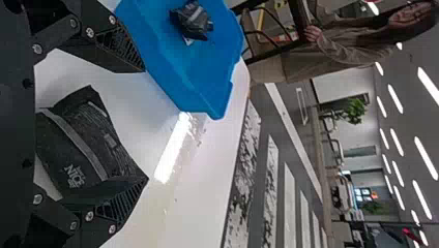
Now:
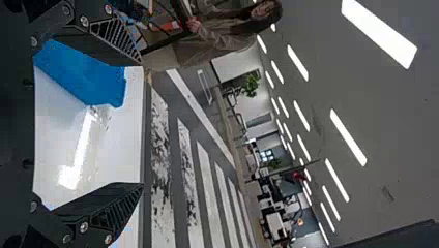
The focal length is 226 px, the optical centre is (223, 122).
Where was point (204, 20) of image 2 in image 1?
[323, 29]
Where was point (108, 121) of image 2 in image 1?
[202, 134]
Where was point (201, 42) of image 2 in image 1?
[315, 54]
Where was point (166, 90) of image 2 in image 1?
[262, 103]
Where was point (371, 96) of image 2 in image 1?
out of view
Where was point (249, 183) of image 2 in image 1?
[336, 222]
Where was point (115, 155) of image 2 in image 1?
[202, 181]
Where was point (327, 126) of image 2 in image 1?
out of view
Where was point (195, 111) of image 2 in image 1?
[287, 129]
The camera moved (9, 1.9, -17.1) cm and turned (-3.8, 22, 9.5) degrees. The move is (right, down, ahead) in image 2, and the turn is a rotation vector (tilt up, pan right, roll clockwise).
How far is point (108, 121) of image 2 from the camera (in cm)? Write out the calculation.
In image 1: (202, 134)
Lens distortion: small
Corrected for the turn = (202, 134) rotated by (3.8, -22, -9.5) degrees = (108, 131)
Shift in y = 131 - 121 = 10 px
Pixels from centre = 131 - 122 = 9 px
Depth = (focal length × move down - pixels from centre × move ahead) / shift = (226 × 1.9 - 9 × (-17.1)) / 10 = (429.4 - (-153.9)) / 10 = 583.3 / 10 = 58.3 cm
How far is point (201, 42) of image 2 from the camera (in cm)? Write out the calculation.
In image 1: (315, 54)
Lens distortion: small
Corrected for the turn = (315, 54) rotated by (3.8, -22, -9.5) degrees = (212, 36)
Shift in x = 212 - 201 = 11 px
Pixels from centre = 212 - 223 = -11 px
Depth = (focal length × move right - pixels from centre × move ahead) / shift = (226 × 9 - (-11) × (-17.1)) / 11 = (2034 - 188.1) / 11 = 1845.9 / 11 = 167.8 cm
